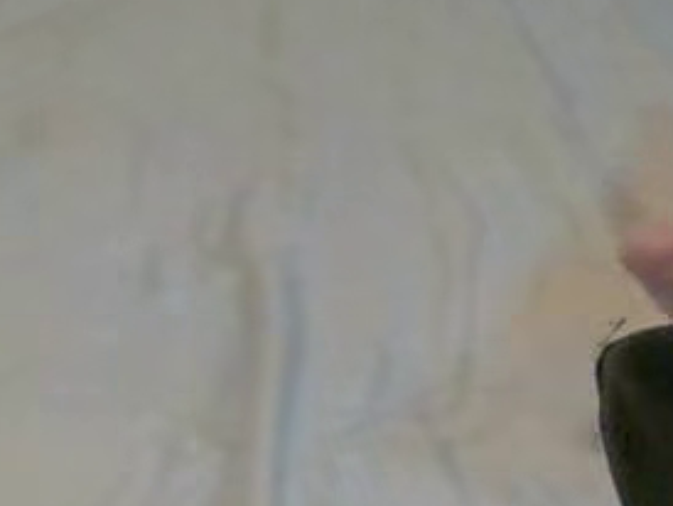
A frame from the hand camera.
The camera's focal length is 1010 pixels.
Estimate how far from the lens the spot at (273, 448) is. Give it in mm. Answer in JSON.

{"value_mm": 385}

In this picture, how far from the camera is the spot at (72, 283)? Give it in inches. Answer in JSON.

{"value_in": 19.1}

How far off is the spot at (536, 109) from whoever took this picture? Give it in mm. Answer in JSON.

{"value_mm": 685}

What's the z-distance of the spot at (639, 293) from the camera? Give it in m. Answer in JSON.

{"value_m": 0.489}

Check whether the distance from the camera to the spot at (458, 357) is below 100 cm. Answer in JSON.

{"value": true}

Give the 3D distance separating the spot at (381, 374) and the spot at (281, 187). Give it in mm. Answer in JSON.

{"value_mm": 185}

